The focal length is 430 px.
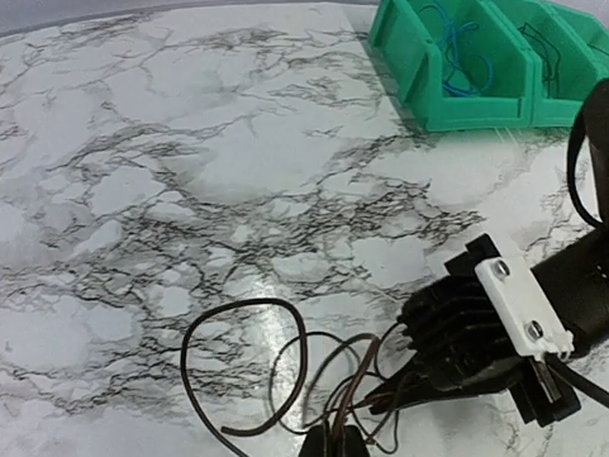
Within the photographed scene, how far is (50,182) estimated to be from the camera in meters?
0.295

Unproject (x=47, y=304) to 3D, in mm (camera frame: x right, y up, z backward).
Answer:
(-174, -51, -251)

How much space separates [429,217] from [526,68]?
7.09 inches

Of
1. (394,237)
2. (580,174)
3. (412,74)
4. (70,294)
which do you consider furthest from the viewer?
(580,174)

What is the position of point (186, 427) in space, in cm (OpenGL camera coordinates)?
(-7.1, -11.8, -23.0)

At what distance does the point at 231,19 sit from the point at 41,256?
313 mm

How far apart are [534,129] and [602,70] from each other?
11.2cm

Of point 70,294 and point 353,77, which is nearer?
point 70,294

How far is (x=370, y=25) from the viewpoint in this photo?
45.8 centimetres

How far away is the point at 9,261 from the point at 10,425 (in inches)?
4.55

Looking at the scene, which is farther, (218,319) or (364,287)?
(364,287)

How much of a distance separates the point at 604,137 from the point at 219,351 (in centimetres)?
23.8

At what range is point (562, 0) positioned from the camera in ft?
1.855

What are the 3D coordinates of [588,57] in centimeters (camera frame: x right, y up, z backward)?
(31.8, 19.3, -38.1)

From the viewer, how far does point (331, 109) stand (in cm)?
37.5

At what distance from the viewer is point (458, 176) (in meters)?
0.360

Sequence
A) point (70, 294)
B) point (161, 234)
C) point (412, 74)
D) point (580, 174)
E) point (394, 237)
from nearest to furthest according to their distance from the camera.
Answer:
point (70, 294)
point (161, 234)
point (394, 237)
point (412, 74)
point (580, 174)

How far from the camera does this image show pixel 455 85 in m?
0.421

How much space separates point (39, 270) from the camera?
261 mm

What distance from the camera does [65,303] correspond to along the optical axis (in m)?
0.254

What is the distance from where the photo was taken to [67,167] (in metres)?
0.305

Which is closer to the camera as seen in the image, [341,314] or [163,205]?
[341,314]

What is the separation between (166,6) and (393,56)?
264 millimetres
